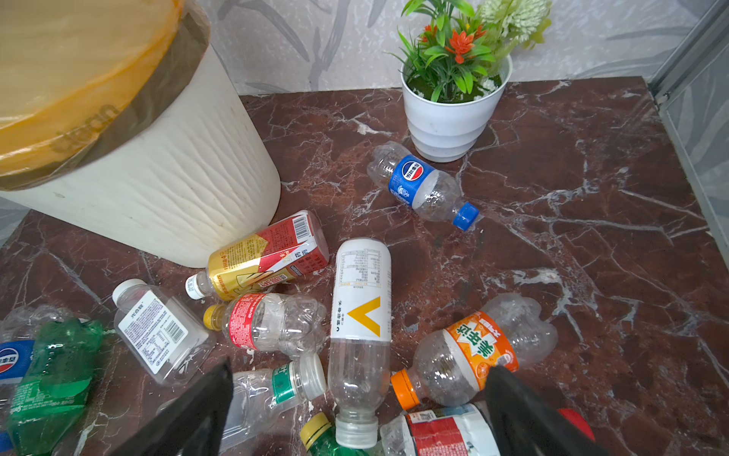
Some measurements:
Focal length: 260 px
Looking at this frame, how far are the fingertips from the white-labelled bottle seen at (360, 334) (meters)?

It measures 0.163m.

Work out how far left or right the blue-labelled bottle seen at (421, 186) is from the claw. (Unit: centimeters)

Roughly 8.7cm to the right for the blue-labelled bottle seen at (421, 186).

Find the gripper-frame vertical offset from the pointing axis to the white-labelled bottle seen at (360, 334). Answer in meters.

The gripper's vertical error to the white-labelled bottle seen at (360, 334), expressed in its own frame, is 0.111m down.

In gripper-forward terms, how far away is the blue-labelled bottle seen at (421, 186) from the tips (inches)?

It's 9.7in.

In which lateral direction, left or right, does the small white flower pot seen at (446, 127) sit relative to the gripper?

I'm going with right.

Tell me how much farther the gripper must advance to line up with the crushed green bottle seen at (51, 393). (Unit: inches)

The crushed green bottle seen at (51, 393) is 5.0in ahead.

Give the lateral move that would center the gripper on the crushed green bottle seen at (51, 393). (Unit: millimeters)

I'd say 347mm to the left.

